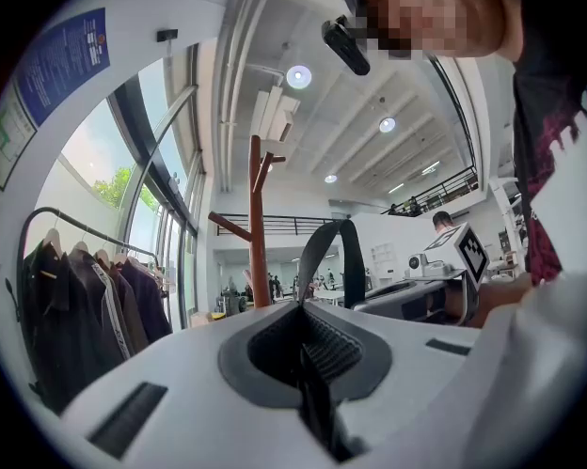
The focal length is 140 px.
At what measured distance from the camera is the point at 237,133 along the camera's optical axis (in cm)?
361.8

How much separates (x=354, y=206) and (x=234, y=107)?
6.696m

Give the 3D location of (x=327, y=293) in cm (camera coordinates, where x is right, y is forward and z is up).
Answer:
(78.5, 307.0, -136.7)

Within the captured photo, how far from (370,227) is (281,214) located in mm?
3763

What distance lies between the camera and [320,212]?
6.081 m

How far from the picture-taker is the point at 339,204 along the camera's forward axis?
266.02 inches

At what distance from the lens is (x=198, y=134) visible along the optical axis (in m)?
2.578

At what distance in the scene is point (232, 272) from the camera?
4702 millimetres

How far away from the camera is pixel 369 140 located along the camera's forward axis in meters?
4.438

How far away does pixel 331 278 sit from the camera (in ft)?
18.118

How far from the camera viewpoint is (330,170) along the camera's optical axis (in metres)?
6.146

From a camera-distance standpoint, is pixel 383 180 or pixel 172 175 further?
pixel 383 180

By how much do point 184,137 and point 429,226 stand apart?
708.8 centimetres

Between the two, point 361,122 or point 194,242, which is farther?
point 361,122

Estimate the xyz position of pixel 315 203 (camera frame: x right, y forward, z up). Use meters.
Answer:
(0.972, 6.113, 1.372)

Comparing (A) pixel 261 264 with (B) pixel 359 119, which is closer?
(A) pixel 261 264

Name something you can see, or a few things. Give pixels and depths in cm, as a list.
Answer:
- strap (353,263): 14.7 cm
- rack (257,222): 28.3 cm

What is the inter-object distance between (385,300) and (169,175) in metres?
2.433
